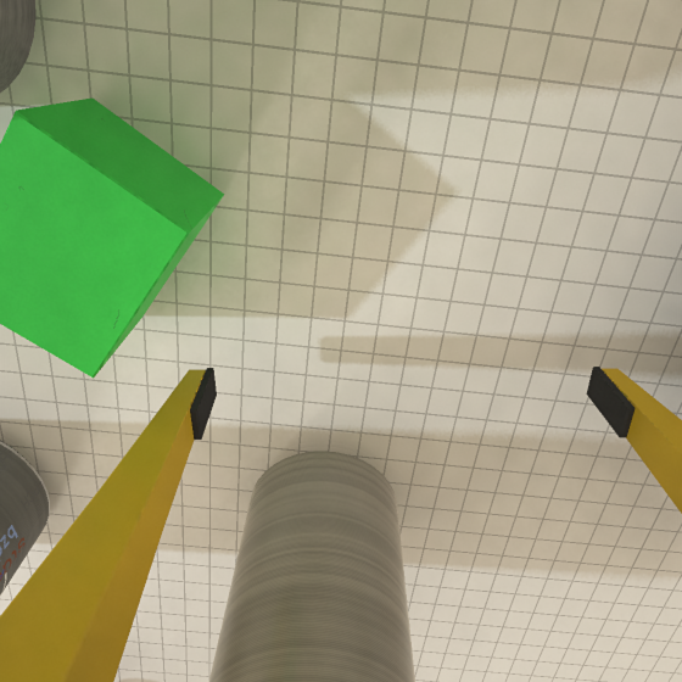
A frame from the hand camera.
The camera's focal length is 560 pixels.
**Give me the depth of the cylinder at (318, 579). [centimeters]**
approximately 13.1 centimeters

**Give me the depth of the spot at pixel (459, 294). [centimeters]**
approximately 15.1 centimeters

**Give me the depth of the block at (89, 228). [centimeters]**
approximately 10.9 centimeters

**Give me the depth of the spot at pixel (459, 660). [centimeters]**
approximately 22.2 centimeters

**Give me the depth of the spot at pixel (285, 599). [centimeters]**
approximately 12.7 centimeters

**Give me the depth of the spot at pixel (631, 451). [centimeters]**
approximately 17.4 centimeters

